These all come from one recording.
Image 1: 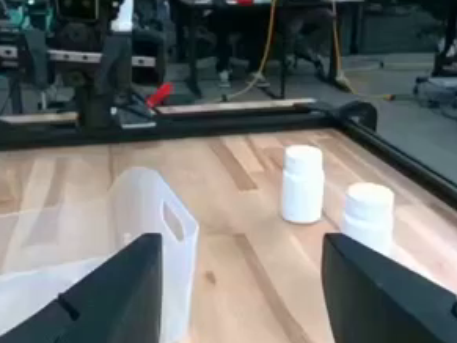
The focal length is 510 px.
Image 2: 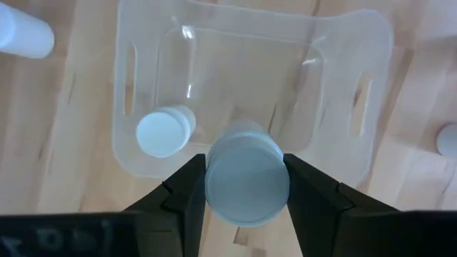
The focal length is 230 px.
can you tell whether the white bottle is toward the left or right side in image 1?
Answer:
right
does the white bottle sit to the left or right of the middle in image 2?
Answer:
left
